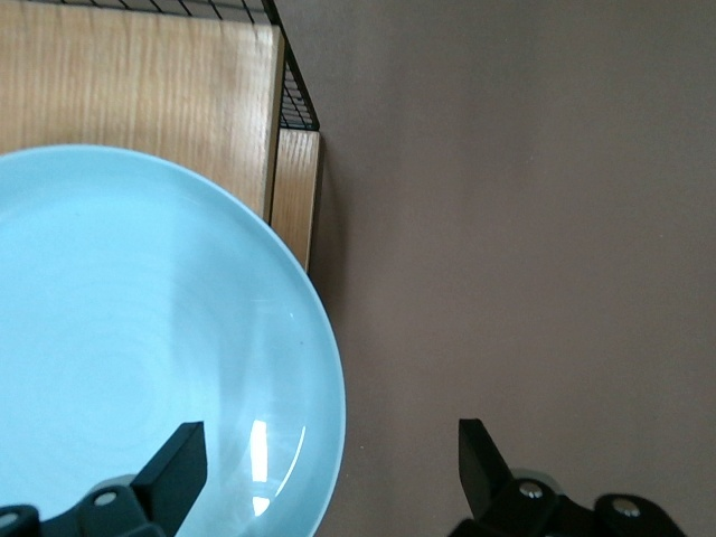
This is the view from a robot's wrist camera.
The spot at pixel (358, 304) sits 0.331 m from the camera.
The plate at (134, 336) sits 0.165 m from the camera.
The brown table at (536, 224) sits 0.328 m from the camera.
